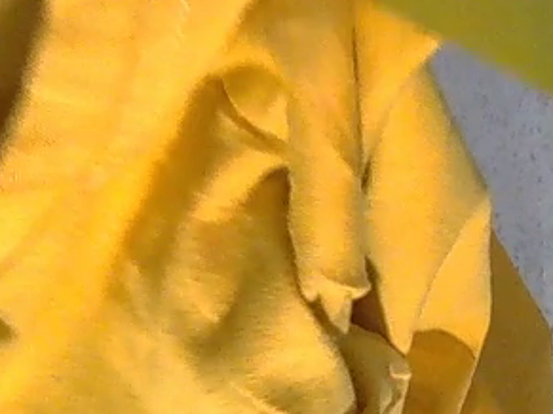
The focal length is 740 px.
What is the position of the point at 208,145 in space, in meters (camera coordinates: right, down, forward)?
(-0.013, -0.012, 0.139)

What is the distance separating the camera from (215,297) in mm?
148

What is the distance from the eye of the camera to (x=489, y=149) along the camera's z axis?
0.41 metres

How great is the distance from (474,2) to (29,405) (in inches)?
6.49

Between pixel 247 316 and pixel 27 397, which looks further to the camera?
pixel 27 397

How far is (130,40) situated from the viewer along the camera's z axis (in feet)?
0.39

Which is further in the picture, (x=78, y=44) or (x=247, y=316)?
(x=247, y=316)

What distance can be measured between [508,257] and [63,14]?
0.990 ft

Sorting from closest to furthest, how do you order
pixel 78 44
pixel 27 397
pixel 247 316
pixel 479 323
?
1. pixel 78 44
2. pixel 247 316
3. pixel 27 397
4. pixel 479 323

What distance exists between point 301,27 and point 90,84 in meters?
0.04

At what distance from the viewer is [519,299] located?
0.36m

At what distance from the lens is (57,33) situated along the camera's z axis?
0.378 feet

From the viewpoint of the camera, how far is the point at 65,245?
0.530 feet

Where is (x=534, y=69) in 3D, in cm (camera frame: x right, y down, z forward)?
(2.9, -1.5, 8.1)

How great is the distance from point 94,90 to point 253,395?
67mm

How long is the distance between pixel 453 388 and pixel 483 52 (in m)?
0.22

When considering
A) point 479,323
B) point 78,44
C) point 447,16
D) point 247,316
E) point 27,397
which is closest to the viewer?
point 447,16

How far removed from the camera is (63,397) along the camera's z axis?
0.20 metres

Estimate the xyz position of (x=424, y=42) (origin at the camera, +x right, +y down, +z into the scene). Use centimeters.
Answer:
(2.3, -2.6, 11.3)

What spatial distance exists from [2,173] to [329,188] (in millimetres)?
61

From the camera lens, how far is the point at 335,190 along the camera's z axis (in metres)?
0.12

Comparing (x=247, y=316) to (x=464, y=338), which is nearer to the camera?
(x=247, y=316)

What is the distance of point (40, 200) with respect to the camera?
0.479 ft
